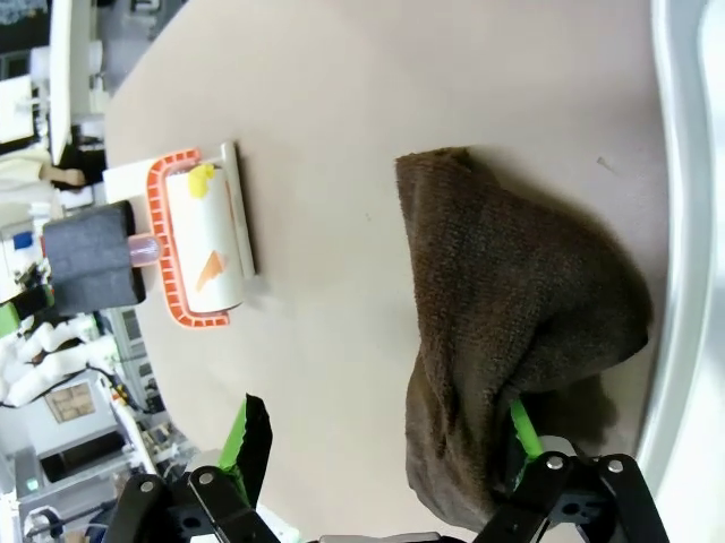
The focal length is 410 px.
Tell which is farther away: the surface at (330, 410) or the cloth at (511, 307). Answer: Measured from the camera, the farther of the surface at (330, 410) and the cloth at (511, 307) is the surface at (330, 410).
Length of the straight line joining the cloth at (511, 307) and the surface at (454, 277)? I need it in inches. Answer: Measured in 3D, the distance from the cloth at (511, 307) to the surface at (454, 277) is 0.9 inches.
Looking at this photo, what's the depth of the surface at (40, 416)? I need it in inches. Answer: The photo places the surface at (40, 416) at a depth of 163.7 inches.
